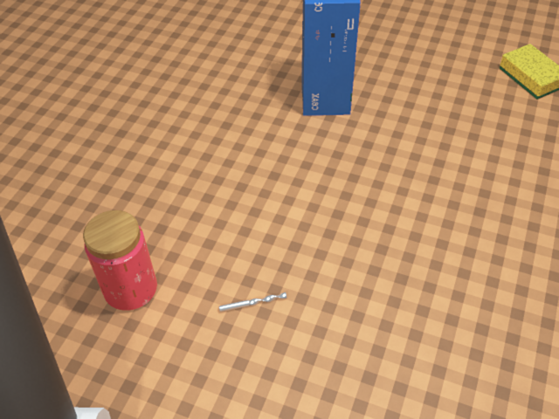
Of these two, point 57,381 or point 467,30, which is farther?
point 467,30

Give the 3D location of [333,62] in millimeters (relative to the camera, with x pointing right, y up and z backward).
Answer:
(79, 217, -979)

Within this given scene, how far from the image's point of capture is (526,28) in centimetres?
119.9

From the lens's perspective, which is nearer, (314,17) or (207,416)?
(207,416)

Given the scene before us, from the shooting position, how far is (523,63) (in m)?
1.089

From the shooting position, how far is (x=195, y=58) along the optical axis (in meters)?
1.158

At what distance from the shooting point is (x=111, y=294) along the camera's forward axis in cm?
80.6

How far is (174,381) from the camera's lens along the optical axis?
77.4 centimetres

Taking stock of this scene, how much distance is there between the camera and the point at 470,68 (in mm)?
1129

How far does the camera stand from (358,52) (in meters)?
1.162

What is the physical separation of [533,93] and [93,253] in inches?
29.18

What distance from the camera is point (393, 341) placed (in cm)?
80.3

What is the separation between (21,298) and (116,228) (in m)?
0.305

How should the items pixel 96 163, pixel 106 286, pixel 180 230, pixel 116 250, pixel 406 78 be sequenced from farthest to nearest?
1. pixel 406 78
2. pixel 96 163
3. pixel 180 230
4. pixel 106 286
5. pixel 116 250

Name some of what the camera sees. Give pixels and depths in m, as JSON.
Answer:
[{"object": "box", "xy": [328, 56], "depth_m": 0.970}]

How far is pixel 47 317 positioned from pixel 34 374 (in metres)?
0.354

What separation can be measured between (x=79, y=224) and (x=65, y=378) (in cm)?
23.1

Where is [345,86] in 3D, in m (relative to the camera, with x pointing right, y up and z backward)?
(0.101, 0.187, -1.015)
